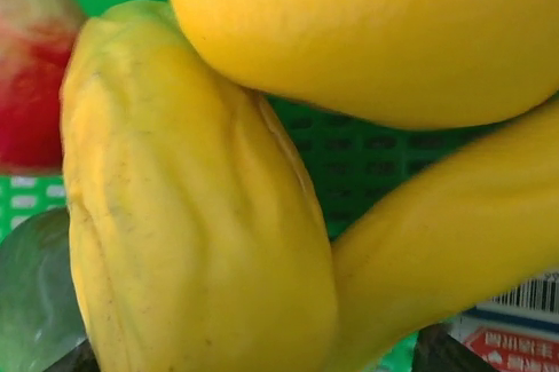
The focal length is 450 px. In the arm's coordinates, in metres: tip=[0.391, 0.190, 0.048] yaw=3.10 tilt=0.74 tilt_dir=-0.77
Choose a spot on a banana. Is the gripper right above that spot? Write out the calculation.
Banana: pixel (485, 232)
Spot straight below the gripper: (268, 350)
Gap right in the picture ~ 0.040 m
Gap up in the picture ~ 0.026 m
Picture right, in the arm's axes = (cos(yaw), sin(yaw)) = (cos(3.10), sin(3.10)) = (-0.999, 0.042)
Picture up, in the arm's axes = (-sin(yaw), cos(yaw)) = (-0.042, -0.999)
Move = gap right * picture right + gap up * picture up = 0.040 * (-0.999, 0.042) + 0.026 * (-0.042, -0.999) = (-0.041, -0.024) m
New position = tip + move = (0.391, 0.190) + (-0.041, -0.024) = (0.350, 0.166) m
Length of the move = sqrt((-0.041)**2 + (-0.024)**2) = 0.048 m
Lined up (within 0.02 m)? 0.048 >= 0.02, so no
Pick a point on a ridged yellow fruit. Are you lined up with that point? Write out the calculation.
Ridged yellow fruit: pixel (197, 244)
Spot straight below the gripper: (268, 350)
Gap right in the picture ~ 0.005 m, after correcting for the viewing angle (in raw pixels, the point is left of the landing spot)
Gap up in the picture ~ 0.025 m
Picture right, in the arm's axes = (cos(yaw), sin(yaw)) = (cos(3.10), sin(3.10)) = (-0.999, 0.042)
Picture up, in the arm's axes = (-sin(yaw), cos(yaw)) = (-0.042, -0.999)
Move = gap right * picture right + gap up * picture up = 0.005 * (-0.999, 0.042) + 0.025 * (-0.042, -0.999) = (-0.006, -0.025) m
New position = tip + move = (0.391, 0.190) + (-0.006, -0.025) = (0.385, 0.165) m
Length of the move = sqrt((-0.006)**2 + (-0.025)**2) = 0.026 m
Lined up (within 0.02 m)? 0.026 >= 0.02, so no
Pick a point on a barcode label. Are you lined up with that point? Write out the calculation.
Barcode label: pixel (552, 325)
Spot straight below the gripper: (268, 350)
Gap right in the picture ~ 0.050 m
Gap up in the picture ~ 0.004 m
Picture right, in the arm's axes = (cos(yaw), sin(yaw)) = (cos(3.10), sin(3.10)) = (-0.999, 0.042)
Picture up, in the arm's axes = (-sin(yaw), cos(yaw)) = (-0.042, -0.999)
Move = gap right * picture right + gap up * picture up = 0.050 * (-0.999, 0.042) + 0.004 * (-0.042, -0.999) = (-0.050, -0.002) m
New position = tip + move = (0.391, 0.190) + (-0.050, -0.002) = (0.341, 0.188) m
Length of the move = sqrt((-0.050)**2 + (-0.002)**2) = 0.050 m
Lined up (within 0.02 m)? 0.050 >= 0.02, so no
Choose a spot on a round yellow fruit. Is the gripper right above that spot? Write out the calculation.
Round yellow fruit: pixel (392, 4)
Spot straight below the gripper: (268, 350)
Gap right in the picture ~ 0.033 m
Gap up in the picture ~ 0.060 m
Picture right, in the arm's axes = (cos(yaw), sin(yaw)) = (cos(3.10), sin(3.10)) = (-0.999, 0.042)
Picture up, in the arm's axes = (-sin(yaw), cos(yaw)) = (-0.042, -0.999)
Move = gap right * picture right + gap up * picture up = 0.033 * (-0.999, 0.042) + 0.060 * (-0.042, -0.999) = (-0.035, -0.059) m
New position = tip + move = (0.391, 0.190) + (-0.035, -0.059) = (0.356, 0.131) m
Length of the move = sqrt((-0.035)**2 + (-0.059)**2) = 0.069 m
Lined up (within 0.02 m)? 0.069 >= 0.02, so no
